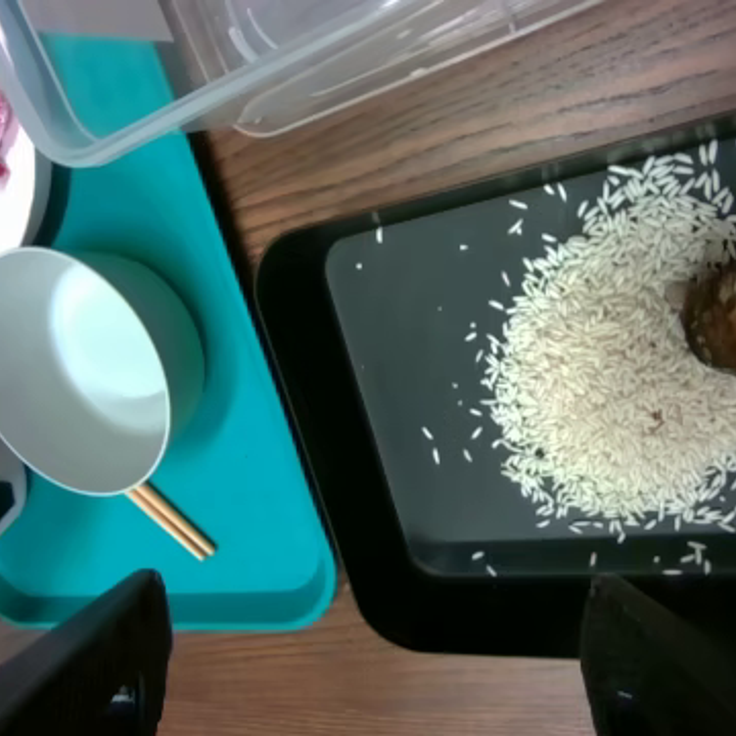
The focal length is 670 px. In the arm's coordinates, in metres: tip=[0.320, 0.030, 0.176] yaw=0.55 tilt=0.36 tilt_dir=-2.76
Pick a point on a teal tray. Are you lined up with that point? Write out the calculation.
Teal tray: pixel (135, 213)
Where the gripper would land: (542, 296)
Error right in the picture ≈ -0.190 m
Error up in the picture ≈ 0.021 m
Picture right, in the arm's axes = (cos(yaw), sin(yaw)) = (cos(0.55), sin(0.55)) = (0.853, 0.523)
Picture up, in the arm's axes = (-sin(yaw), cos(yaw)) = (-0.523, 0.853)
Move = error right × picture right + error up × picture up = -0.190 × (0.853, 0.523) + 0.021 × (-0.523, 0.853) = (-0.173, -0.081) m
Goal = tip + move = (0.320, 0.030) + (-0.173, -0.081) = (0.147, -0.051) m
Distance to move = √((-0.173)² + (-0.081)²) = 0.191 m
Lined up (within 0.02 m)? 0.191 ≥ 0.02, so no
